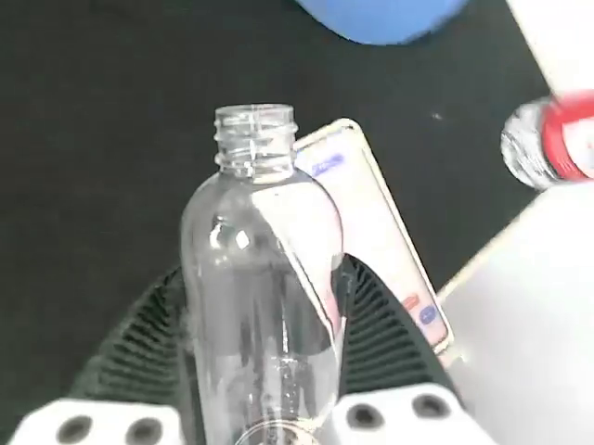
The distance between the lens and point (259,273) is 11.1 cm.
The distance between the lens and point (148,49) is 22.4 cm.
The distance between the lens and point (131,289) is 21.9 cm.
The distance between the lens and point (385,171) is 27.6 cm.
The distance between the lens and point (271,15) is 24.9 cm.
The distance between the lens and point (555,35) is 34.1 cm.
